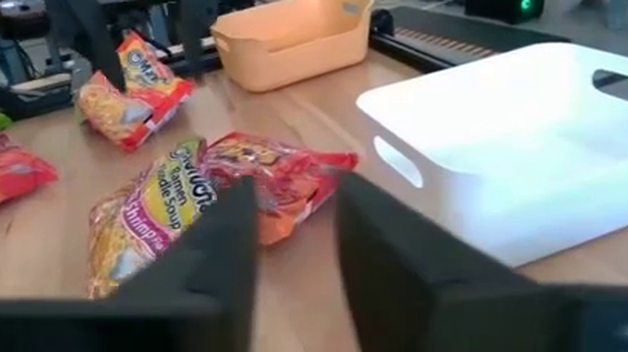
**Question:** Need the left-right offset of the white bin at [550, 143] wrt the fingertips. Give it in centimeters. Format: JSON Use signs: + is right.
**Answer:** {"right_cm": 24.4}

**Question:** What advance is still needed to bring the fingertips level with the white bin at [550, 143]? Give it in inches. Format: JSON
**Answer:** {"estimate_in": 11.1}

